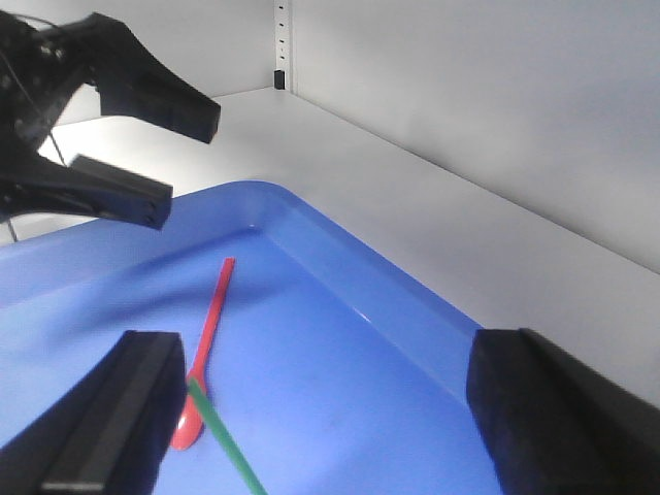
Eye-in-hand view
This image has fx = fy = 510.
Point (28, 274) vs point (394, 465): how much deeper into the scene is the first in centimetres?
=> 6.8 centimetres.
Find the depth of point (137, 292). Give it in centimetres.
=> 33.0 centimetres.
I'd like the distance from the camera to point (578, 39). Give it in centimetres.
=> 39.3 centimetres.
I want to know how far point (329, 245) is from the camera. Give it in centimetres.
=> 33.6 centimetres.
Estimate the real-world distance between point (394, 465) and point (447, 383). Give it in centimetres.
=> 5.7 centimetres.
Checking: how far is point (447, 383) from my camera right now in centimetres?
=> 27.9 centimetres.
Can you tell how far point (248, 364) is from the camera in centimetres?
=> 28.3 centimetres.
